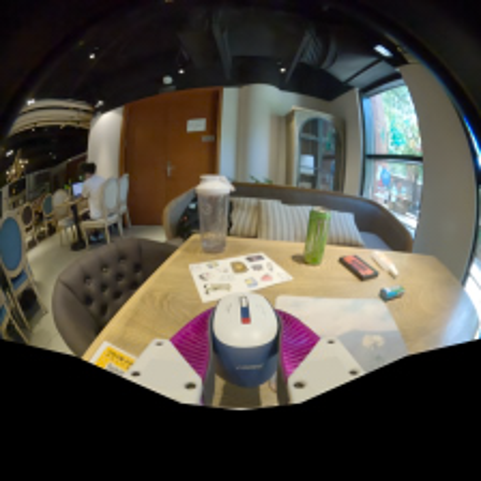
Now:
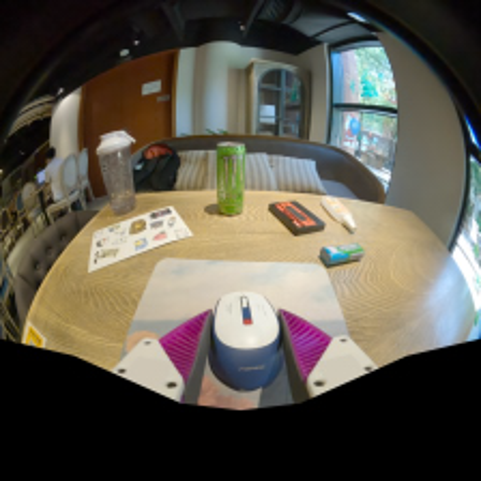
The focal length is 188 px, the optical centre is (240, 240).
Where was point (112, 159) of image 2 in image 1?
[215, 202]
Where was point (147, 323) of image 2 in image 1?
hidden
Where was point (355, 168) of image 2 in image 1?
[387, 220]
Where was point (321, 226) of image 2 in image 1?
[376, 274]
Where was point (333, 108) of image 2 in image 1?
[366, 159]
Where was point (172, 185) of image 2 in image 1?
[229, 229]
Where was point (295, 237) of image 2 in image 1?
[361, 282]
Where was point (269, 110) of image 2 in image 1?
[308, 161]
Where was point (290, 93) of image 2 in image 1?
[325, 142]
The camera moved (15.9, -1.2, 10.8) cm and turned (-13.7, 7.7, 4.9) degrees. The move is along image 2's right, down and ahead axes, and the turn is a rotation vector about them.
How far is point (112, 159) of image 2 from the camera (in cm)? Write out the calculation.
In image 1: (215, 202)
Lens distortion: too large to triangulate
Estimated depth ≈ 33.2 cm
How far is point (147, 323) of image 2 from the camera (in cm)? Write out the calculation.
In image 1: hidden, so can't triangulate
Estimated depth ≈ 19.2 cm
